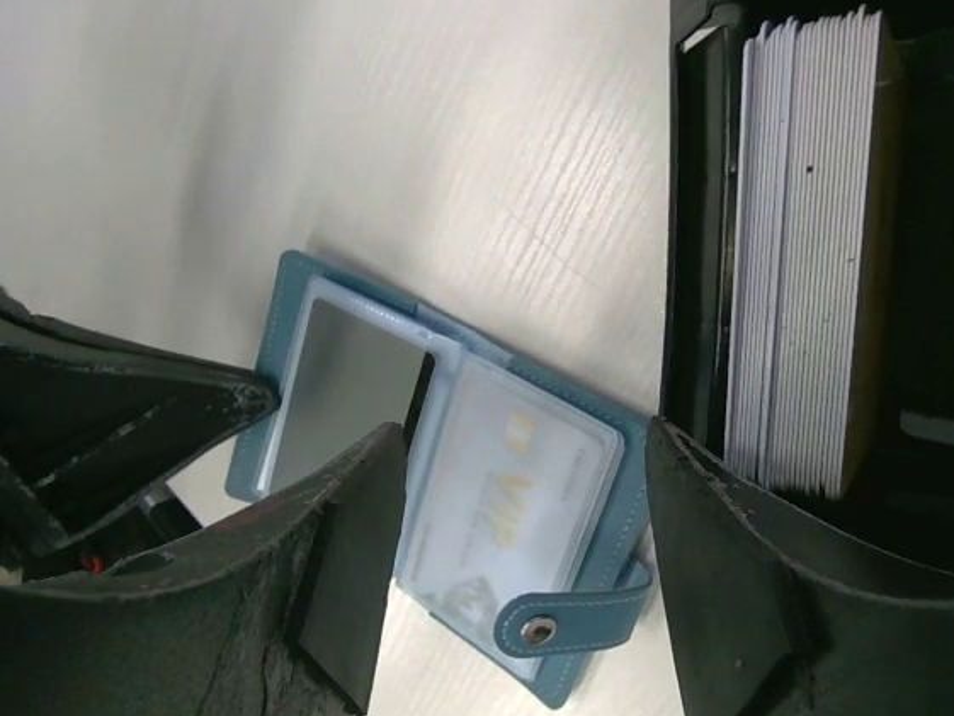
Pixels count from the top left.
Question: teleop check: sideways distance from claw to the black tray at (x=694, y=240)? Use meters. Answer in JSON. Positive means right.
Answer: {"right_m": 0.035}

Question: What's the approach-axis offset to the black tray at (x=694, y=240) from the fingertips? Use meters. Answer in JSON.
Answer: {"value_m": 0.024}

